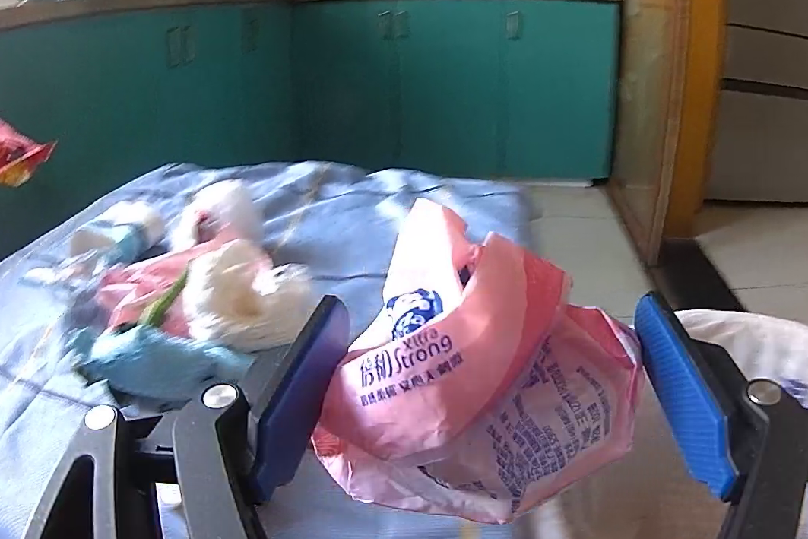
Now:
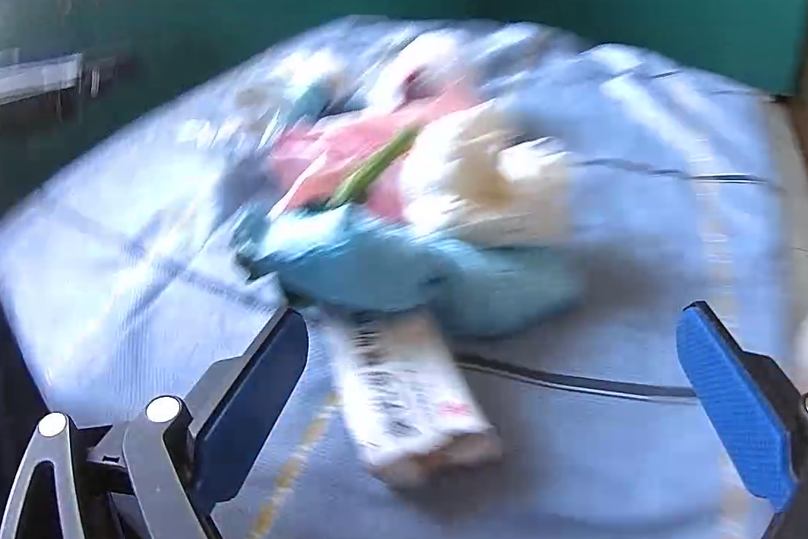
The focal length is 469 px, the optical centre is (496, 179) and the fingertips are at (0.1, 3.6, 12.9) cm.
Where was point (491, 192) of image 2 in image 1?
[243, 309]
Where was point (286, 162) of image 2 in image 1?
[108, 297]
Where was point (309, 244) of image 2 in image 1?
[116, 351]
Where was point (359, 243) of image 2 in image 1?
[150, 350]
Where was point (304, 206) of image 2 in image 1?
[117, 328]
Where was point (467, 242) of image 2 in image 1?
[227, 348]
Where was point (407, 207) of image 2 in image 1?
[191, 326]
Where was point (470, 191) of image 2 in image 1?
[225, 310]
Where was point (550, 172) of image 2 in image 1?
[283, 290]
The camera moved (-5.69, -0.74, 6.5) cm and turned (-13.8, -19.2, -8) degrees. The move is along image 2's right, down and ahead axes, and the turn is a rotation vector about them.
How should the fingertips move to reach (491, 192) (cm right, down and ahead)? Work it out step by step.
Same point in image 1: (243, 309)
Lens distortion: too large to triangulate
Depth by eye ~ 19.0 cm
Right of the camera = (x - centre x) * depth / focal length = (491 - 496) * 19.0 / 469 = -0.2 cm
Down from the camera = (y - centre y) * depth / focal length = (192 - 179) * 19.0 / 469 = 0.5 cm
Offset = (right, down, depth) - fingertips = (-0.2, 0.5, 19.0) - (0.1, 3.6, 12.9) = (-0.3, -3.1, 6.1) cm
Would the fingertips close on that exact spot? no
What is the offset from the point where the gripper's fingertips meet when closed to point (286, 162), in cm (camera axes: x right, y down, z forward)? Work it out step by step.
Same point in image 1: (108, 297)
Lens distortion: too large to triangulate
Depth by eye ~ 25.6 cm
Right of the camera ~ -12.4 cm
Down from the camera ~ -1.0 cm
Offset = (right, down, depth) - fingertips = (-12.4, -1.0, 25.6) - (0.1, 3.6, 12.9) = (-12.5, -4.6, 12.7) cm
Would the fingertips close on that exact spot? no
